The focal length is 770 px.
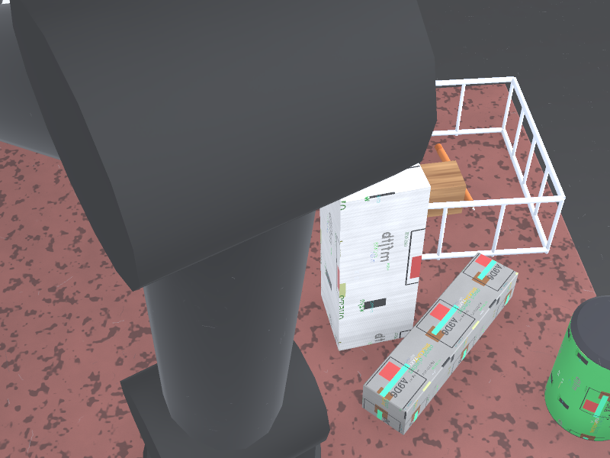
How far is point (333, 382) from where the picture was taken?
2.286 ft

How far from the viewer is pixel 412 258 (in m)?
0.646

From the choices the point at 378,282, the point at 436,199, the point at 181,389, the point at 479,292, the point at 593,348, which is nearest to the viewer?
the point at 181,389

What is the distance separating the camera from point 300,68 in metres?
0.246

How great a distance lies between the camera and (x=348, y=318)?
686 mm

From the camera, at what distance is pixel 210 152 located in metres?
0.237

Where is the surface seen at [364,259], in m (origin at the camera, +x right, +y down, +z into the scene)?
(0.049, 0.025, 0.632)

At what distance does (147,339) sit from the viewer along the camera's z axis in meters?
0.734

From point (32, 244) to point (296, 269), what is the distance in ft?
1.796

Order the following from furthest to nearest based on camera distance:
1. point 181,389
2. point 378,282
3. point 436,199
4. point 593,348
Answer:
point 436,199 > point 378,282 > point 593,348 > point 181,389

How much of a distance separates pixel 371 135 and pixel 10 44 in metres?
0.194

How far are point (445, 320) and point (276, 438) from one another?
0.224m

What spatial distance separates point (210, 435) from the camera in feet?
1.633

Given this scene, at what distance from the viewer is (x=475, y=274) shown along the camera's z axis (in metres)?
0.731

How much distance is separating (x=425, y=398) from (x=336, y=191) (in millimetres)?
420

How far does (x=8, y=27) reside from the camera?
0.378 meters

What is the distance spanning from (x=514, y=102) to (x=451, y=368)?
1890mm

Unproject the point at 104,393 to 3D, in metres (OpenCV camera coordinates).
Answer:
(-0.181, 0.148, 0.694)

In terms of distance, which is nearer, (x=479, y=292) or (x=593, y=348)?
(x=593, y=348)

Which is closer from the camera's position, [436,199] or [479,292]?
[479,292]

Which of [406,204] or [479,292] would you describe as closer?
[406,204]

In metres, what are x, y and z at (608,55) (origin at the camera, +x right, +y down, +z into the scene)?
(1.020, -0.583, 2.593)

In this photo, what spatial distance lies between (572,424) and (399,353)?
0.153 metres
